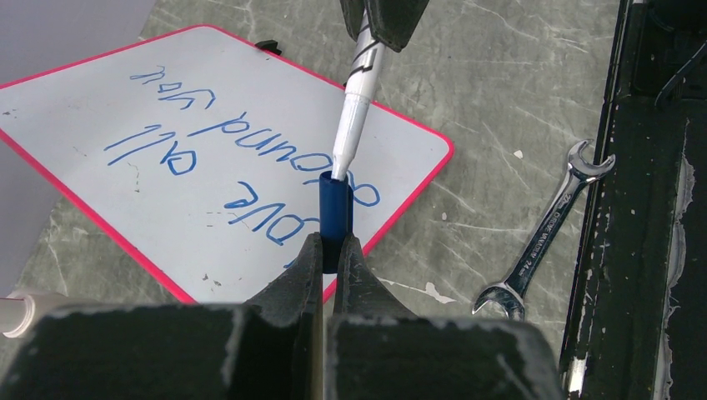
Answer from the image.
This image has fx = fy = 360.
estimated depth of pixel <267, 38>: 53.8 cm
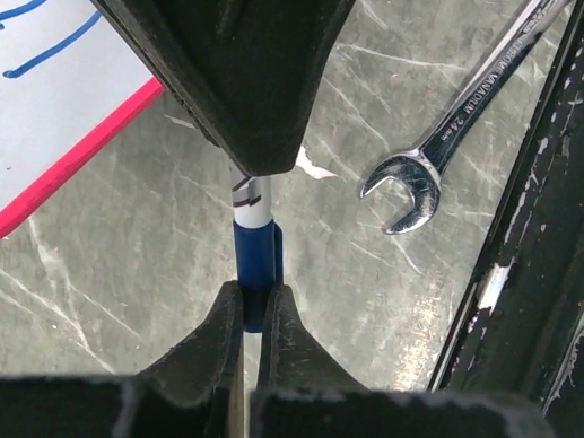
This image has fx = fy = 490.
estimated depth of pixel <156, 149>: 31.3 cm
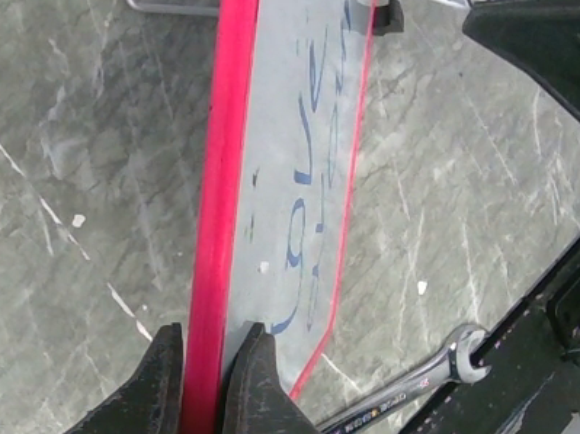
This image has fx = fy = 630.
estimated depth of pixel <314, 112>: 19.5 cm
